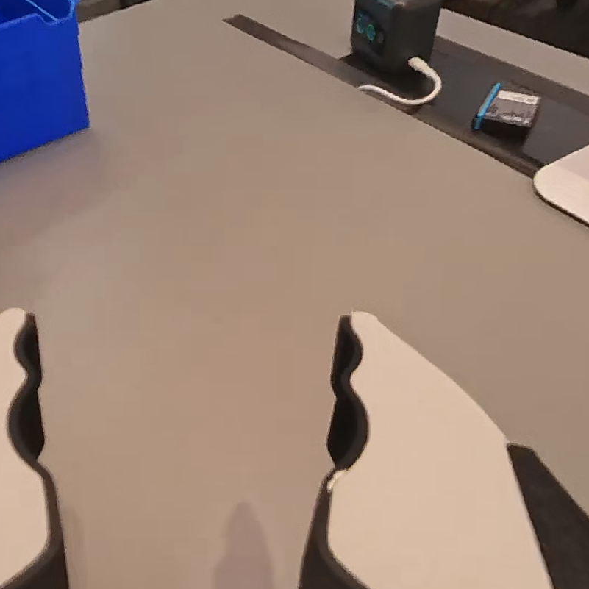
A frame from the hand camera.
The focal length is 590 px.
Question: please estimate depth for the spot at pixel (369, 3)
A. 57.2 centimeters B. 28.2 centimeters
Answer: A

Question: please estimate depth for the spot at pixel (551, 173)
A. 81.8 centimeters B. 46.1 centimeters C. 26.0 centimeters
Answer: B

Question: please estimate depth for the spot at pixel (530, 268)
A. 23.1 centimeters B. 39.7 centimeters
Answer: B

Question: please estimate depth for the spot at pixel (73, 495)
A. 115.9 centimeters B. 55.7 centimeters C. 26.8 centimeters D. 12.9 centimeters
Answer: C

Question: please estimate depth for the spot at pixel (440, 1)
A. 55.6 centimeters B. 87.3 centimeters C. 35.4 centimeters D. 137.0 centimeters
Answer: A

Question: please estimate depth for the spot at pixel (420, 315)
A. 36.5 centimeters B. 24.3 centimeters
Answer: A

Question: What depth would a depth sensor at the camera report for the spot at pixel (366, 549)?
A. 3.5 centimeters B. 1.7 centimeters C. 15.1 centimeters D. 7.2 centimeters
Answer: D

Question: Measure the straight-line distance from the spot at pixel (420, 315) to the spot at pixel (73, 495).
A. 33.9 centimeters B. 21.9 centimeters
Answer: B

